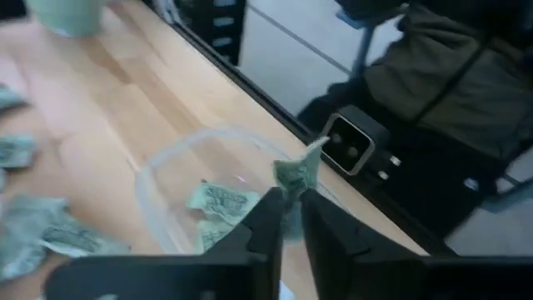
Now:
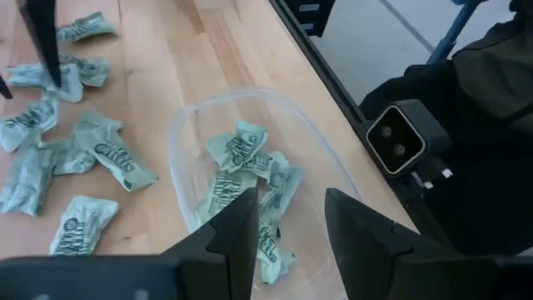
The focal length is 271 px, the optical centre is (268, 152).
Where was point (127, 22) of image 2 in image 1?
[36, 88]
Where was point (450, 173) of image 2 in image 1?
[398, 161]
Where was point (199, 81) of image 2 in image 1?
[143, 133]
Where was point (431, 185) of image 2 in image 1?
[386, 175]
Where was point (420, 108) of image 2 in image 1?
[359, 112]
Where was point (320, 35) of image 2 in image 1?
[238, 65]
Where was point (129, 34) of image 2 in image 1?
[43, 100]
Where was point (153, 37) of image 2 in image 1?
[76, 98]
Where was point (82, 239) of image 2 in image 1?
out of view
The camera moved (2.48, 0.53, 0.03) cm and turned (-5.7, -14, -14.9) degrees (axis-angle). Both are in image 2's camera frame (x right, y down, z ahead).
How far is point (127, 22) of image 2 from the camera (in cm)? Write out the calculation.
Same point in image 1: (36, 88)
Lens distortion: small
With the camera's turn undone = (36, 88) rotated by (5.7, 14, 14.9) degrees = (150, 27)
Disparity in x = 150 - 127 = 23 px
Pixels from centre = 150 - 268 = -118 px
Depth = (focal length * move right - pixels from centre * move ahead) / disparity = (271 * 2.48 - (-118) * 0.03) / 23 = (672.08 - (-3.54)) / 23 = 675.62 / 23 = 29.4 cm
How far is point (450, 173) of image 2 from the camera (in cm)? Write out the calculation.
Same point in image 1: (398, 161)
Lens distortion: small
With the camera's turn undone = (398, 161) rotated by (5.7, 14, 14.9) degrees = (486, 182)
Disparity in x = 486 - 450 = 36 px
Pixels from centre = 486 - 268 = 218 px
Depth = (focal length * move right - pixels from centre * move ahead) / disparity = (271 * 2.48 - 218 * 0.03) / 36 = (672.08 - 6.54) / 36 = 665.54 / 36 = 18.5 cm
